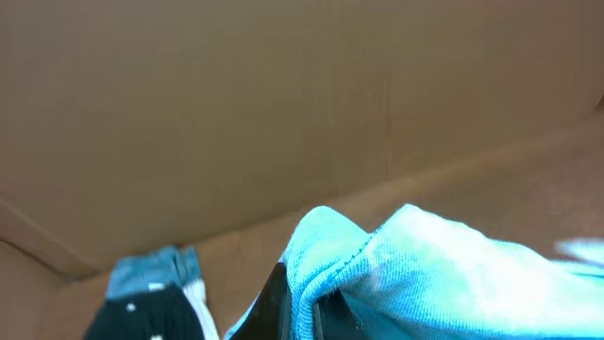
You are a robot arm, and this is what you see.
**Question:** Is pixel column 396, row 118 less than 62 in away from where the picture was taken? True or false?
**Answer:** True

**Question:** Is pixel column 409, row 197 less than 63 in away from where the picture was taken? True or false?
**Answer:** True

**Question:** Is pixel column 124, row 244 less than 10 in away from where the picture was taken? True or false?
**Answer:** False

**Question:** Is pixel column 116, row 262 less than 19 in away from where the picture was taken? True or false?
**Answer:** False

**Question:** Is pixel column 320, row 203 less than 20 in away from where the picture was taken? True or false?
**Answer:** False

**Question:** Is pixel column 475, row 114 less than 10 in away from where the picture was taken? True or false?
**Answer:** False

